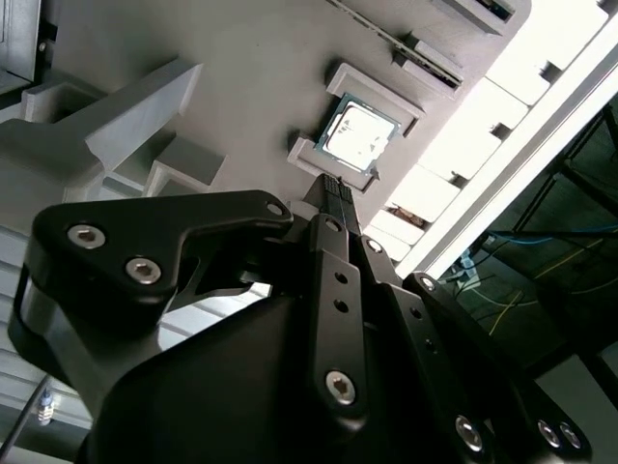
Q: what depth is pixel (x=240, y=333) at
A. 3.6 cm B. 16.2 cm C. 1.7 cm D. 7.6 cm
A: D.
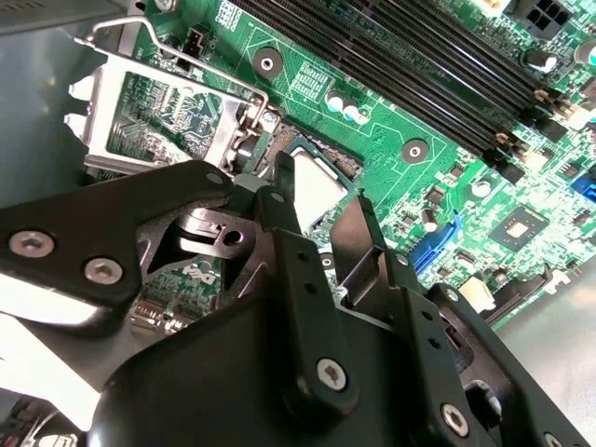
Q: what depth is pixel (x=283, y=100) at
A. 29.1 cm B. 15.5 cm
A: B.
